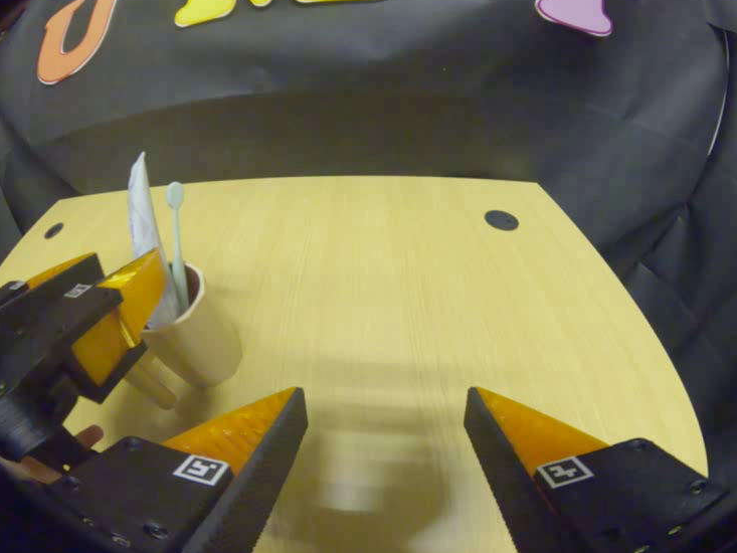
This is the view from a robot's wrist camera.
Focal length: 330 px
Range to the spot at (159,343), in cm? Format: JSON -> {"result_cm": 20.0}
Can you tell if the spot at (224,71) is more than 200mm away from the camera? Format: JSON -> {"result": true}
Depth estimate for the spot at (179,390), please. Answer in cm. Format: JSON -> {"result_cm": 25.4}
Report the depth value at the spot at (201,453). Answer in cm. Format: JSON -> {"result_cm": 8.6}
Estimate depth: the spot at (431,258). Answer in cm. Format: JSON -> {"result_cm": 40.1}
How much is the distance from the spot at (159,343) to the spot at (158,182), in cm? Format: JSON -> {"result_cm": 52.5}
